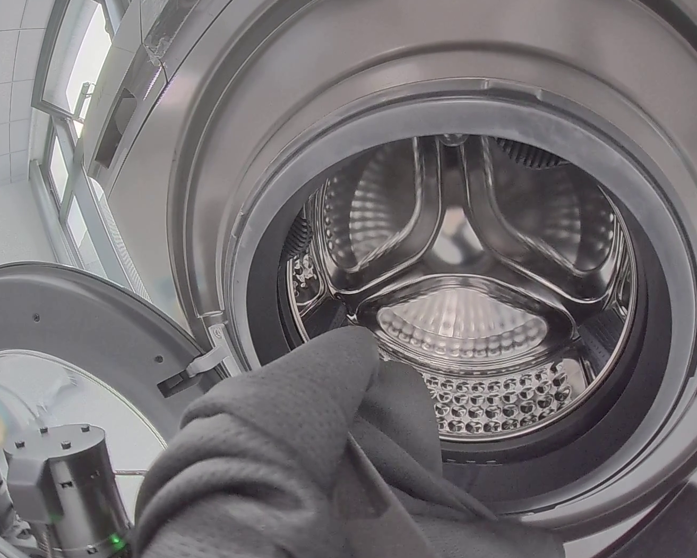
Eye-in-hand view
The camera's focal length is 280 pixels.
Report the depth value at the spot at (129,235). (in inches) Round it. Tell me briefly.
The spot at (129,235) lies at roughly 10 in from the camera.
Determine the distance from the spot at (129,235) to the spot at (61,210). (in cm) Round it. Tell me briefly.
A string stretched from the spot at (129,235) to the spot at (61,210) would measure 371 cm.
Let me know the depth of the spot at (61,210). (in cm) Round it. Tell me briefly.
Looking through the camera, the spot at (61,210) is about 211 cm away.
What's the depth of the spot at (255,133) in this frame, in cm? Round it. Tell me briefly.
In this image, the depth of the spot at (255,133) is roughly 14 cm.
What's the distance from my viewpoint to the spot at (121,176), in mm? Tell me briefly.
The camera sees the spot at (121,176) at a depth of 207 mm.
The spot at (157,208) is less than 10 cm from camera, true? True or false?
False.
